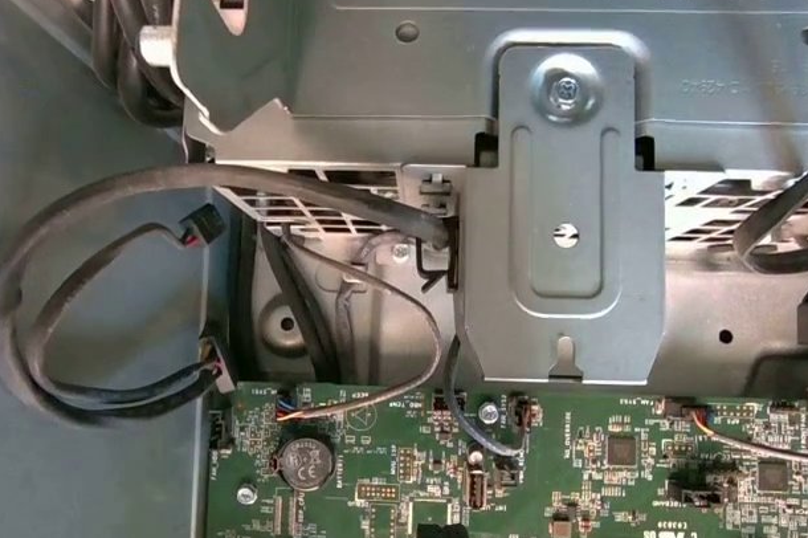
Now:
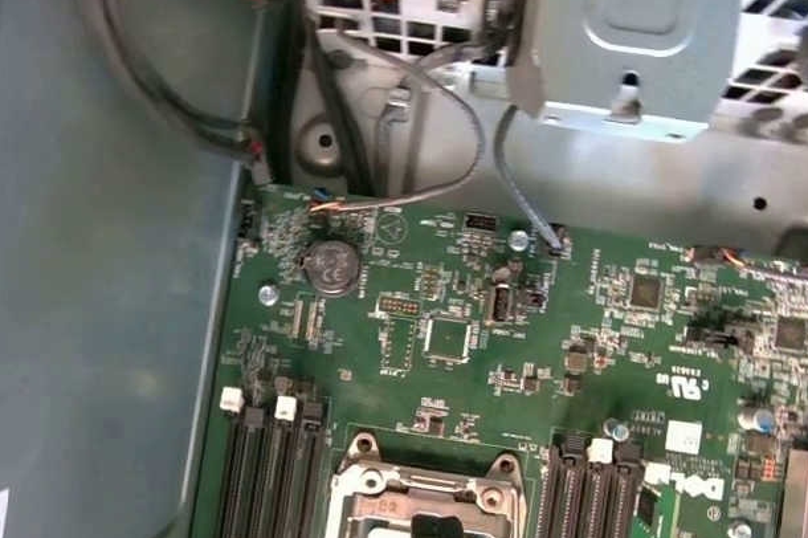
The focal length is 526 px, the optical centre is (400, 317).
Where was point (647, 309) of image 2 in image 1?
[625, 466]
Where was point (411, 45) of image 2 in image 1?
[359, 230]
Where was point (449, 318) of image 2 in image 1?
[429, 499]
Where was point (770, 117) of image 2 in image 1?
[723, 249]
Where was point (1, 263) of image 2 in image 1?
out of view
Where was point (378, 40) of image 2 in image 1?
[326, 229]
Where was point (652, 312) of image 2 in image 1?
[630, 469]
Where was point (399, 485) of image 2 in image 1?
out of view
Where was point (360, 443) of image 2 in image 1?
out of view
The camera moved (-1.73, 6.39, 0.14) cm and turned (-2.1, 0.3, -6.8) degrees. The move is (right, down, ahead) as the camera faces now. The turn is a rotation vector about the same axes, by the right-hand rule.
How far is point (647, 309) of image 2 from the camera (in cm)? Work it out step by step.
Same point in image 1: (625, 466)
Lens distortion: small
Corrected for the turn = (625, 466) rotated by (2.1, -0.3, 6.8) degrees = (602, 470)
Shift in y = 470 - 309 = 161 px
Pixels from centre = 470 - 317 = 153 px
Depth = (focal length * move down - pixels from centre * move ahead) / shift = (526 * 6.39 - 153 * 0.14) / 161 = (3361.14 - 21.42) / 161 = 3339.72 / 161 = 20.7 cm
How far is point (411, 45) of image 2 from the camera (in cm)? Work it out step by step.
Same point in image 1: (359, 230)
Lens distortion: small
Corrected for the turn = (359, 230) rotated by (2.1, -0.3, 6.8) degrees = (368, 206)
Shift in y = 206 - 45 = 161 px
Pixels from centre = 206 - 317 = -111 px
Depth = (focal length * move down - pixels from centre * move ahead) / shift = (526 * 6.39 - (-111) * 0.14) / 161 = (3361.14 - (-15.54)) / 161 = 3376.68 / 161 = 21.0 cm
